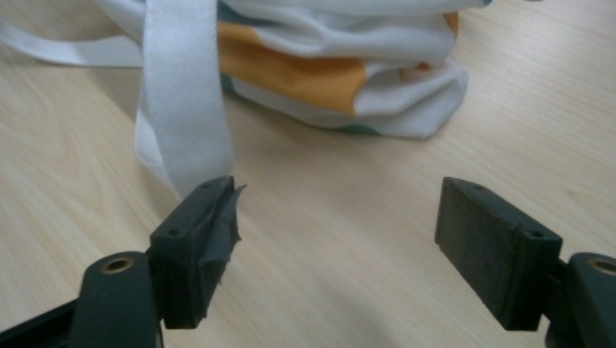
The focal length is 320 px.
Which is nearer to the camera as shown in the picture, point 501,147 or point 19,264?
point 19,264

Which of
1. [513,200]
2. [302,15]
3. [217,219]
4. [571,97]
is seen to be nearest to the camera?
[217,219]

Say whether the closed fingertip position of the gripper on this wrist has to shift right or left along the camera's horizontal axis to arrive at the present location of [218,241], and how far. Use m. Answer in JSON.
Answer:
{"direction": "left", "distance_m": 0.031}

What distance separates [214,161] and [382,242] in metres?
0.099

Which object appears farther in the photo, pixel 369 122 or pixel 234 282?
pixel 369 122

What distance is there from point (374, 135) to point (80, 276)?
0.173 meters

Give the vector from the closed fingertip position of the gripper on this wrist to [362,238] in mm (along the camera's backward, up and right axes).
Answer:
(-47, -26, 19)

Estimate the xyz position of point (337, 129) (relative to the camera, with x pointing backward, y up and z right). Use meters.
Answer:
(-0.202, 0.028, 0.019)

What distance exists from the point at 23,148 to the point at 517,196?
28.9cm

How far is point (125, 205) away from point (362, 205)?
0.411 ft

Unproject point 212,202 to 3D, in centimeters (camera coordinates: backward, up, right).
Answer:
(-8.0, -0.7, -2.4)

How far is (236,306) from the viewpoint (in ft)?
0.449

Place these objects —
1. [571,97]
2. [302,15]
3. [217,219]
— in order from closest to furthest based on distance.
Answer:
[217,219], [302,15], [571,97]

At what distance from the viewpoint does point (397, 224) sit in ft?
0.540

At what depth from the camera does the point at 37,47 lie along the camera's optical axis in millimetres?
233

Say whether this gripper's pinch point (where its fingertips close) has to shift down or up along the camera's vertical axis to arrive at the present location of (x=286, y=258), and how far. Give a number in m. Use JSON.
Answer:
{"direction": "down", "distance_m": 0.034}

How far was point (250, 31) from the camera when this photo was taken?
0.441 ft

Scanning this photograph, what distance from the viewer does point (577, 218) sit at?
0.564 ft

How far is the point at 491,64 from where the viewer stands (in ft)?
0.845

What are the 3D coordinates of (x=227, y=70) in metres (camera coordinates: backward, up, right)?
(-0.146, 0.048, -0.037)

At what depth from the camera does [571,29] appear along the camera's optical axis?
0.301m

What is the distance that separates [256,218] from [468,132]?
0.488ft

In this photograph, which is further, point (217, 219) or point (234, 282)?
point (234, 282)

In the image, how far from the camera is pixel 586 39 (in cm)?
29.0

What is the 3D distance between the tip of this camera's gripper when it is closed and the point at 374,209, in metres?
0.064

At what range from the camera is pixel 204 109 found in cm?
9.7

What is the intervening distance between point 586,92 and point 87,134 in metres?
0.355
